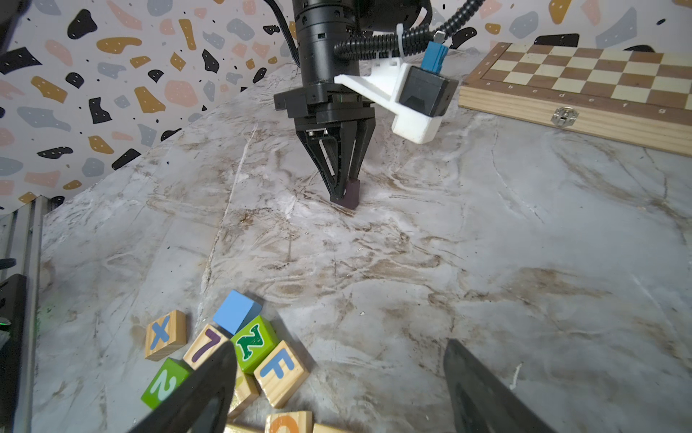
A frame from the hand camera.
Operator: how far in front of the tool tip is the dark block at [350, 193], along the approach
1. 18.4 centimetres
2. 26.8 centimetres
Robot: 1
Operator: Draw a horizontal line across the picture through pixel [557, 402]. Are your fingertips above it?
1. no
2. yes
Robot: 2
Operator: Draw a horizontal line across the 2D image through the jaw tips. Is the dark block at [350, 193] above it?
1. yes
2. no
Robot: 1
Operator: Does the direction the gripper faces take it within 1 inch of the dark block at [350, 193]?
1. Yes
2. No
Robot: 1
